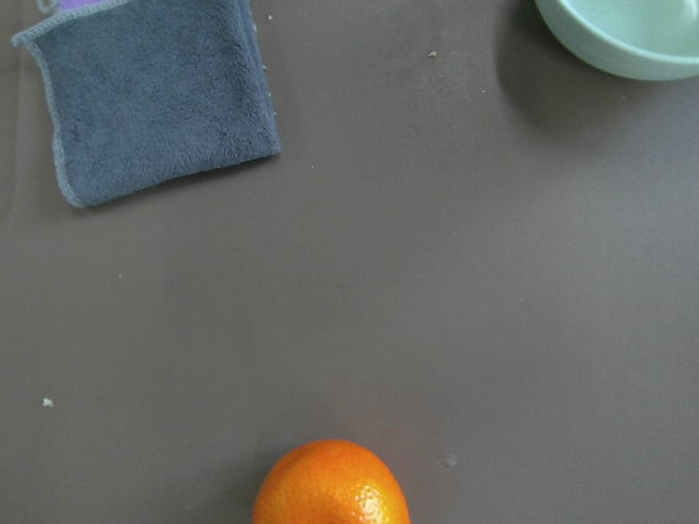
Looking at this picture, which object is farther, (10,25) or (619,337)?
(10,25)

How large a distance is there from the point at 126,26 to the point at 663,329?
0.340m

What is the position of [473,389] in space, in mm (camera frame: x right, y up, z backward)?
(64, -67, -262)

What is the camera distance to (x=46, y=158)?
0.301 metres

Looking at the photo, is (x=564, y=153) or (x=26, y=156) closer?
(x=564, y=153)

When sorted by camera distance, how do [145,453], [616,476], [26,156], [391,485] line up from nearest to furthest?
[391,485]
[616,476]
[145,453]
[26,156]

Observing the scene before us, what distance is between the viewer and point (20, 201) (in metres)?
0.299

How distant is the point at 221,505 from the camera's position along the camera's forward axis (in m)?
0.266

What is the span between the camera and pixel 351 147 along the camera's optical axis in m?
0.284

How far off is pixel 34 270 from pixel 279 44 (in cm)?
19.4

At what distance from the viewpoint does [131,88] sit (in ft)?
0.949

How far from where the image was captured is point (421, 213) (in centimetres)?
27.6

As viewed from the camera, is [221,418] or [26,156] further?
[26,156]

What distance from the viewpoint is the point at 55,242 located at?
29.3 centimetres

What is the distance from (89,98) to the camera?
0.291 m

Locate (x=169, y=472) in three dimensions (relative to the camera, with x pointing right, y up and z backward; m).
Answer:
(-0.097, -0.114, -0.271)

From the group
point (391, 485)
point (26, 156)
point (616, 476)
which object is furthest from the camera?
point (26, 156)

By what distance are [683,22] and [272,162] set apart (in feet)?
0.763

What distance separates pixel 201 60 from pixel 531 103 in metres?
0.186

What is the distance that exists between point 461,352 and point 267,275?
11.3 centimetres

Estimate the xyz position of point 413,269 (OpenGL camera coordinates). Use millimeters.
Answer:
(34, -5, -273)

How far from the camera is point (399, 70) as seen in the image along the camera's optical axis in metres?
0.287

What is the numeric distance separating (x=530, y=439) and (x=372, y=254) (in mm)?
124
